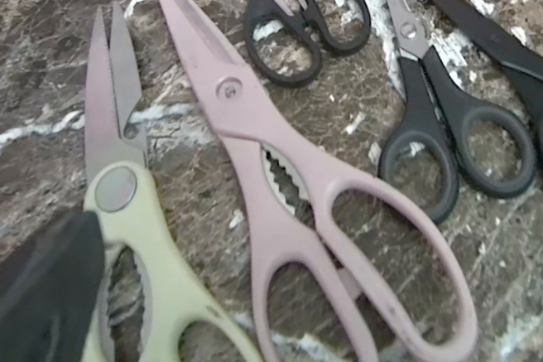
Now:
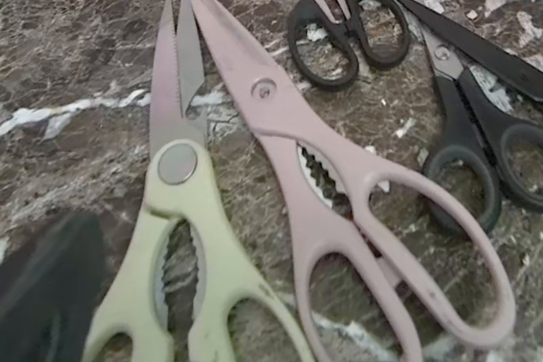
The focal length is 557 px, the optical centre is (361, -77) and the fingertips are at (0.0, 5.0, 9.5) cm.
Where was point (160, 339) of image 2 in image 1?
out of view
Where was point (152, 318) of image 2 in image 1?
[97, 355]
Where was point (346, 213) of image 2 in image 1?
[308, 218]
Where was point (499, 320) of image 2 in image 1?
[462, 327]
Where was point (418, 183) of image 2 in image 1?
[366, 183]
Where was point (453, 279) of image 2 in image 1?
[408, 277]
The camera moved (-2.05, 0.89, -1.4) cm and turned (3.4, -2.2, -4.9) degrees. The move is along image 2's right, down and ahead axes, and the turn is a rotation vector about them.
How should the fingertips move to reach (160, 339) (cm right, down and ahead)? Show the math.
In image 1: out of view, so can't triangulate
Depth by eye ≈ 18.5 cm
Right of the camera ≈ -6.6 cm
Down from the camera ≈ 12.9 cm
From the fingertips = (right, down, depth) − fingertips = (-6.6, 12.9, 18.5) − (0.0, 5.0, 9.5) = (-6.6, 7.9, 9.0) cm
Between the fingers? no
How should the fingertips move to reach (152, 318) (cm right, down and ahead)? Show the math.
In image 1: (97, 355)
Lens distortion: small
Without the rotation = (97, 355) rotated by (-3.4, 2.2, 4.9) degrees = (73, 377)
Shift in x = 73 − 152 = -79 px
Pixels from centre = 73 − 361 = -288 px
Depth = (focal length × move right − pixels from centre × move ahead) / shift = (557 × (-2.05) − (-288) × (-1.4)) / (-79) = (-1141.85 − 403.2) / (-79) = -1545.05 / (-79) = 19.6 cm
Right of the camera ≈ -7.3 cm
Down from the camera ≈ 13.1 cm
From the fingertips = (right, down, depth) − fingertips = (-7.3, 13.1, 19.6) − (0.0, 5.0, 9.5) = (-7.3, 8.1, 10.1) cm
Between the fingers? no
